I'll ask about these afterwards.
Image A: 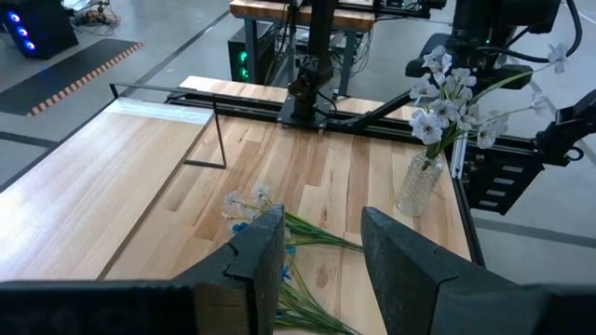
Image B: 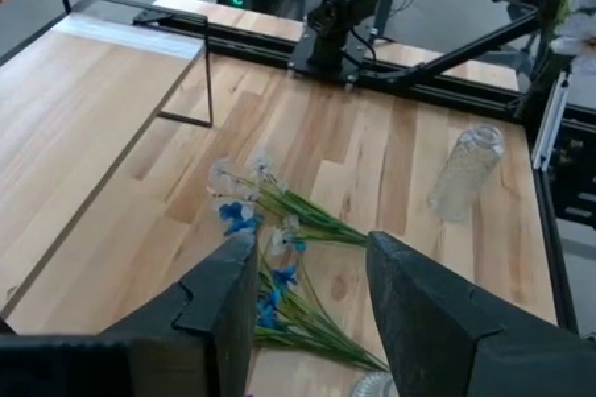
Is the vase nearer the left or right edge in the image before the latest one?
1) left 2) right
2
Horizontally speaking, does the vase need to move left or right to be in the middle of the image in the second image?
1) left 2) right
1
